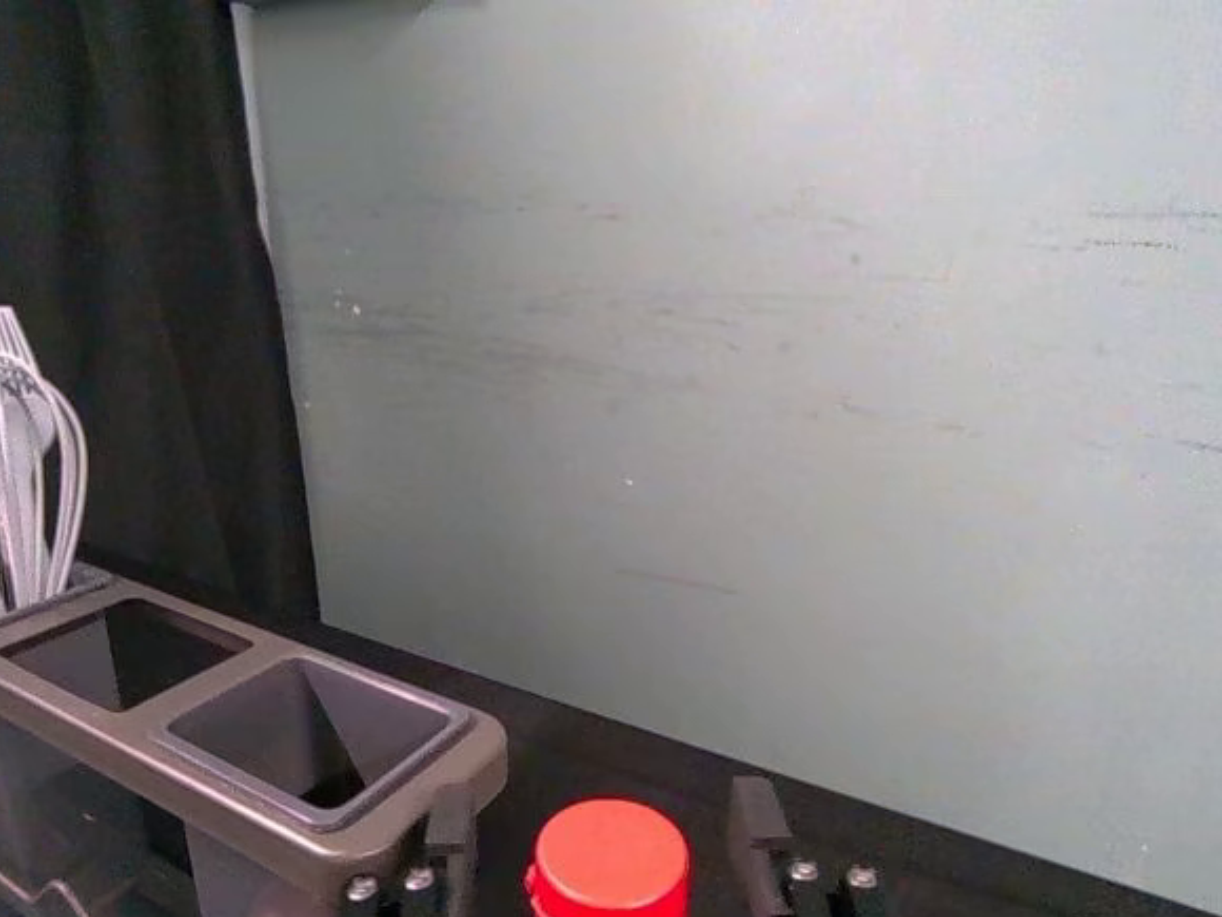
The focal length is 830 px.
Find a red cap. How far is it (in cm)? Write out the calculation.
Pixel: (609, 892)
Edges: (530, 900), (690, 887)
Span in pixels = √((690 − 530)² + (900 − 887)²) = 161 px
Physical span ≈ 2.9 cm
Depth = focal length × physical span / span in pixels = 830 × 2.9 / 161 = 15.0 cm
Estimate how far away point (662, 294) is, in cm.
70.9
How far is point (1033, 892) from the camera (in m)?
0.364
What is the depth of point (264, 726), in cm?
22.9
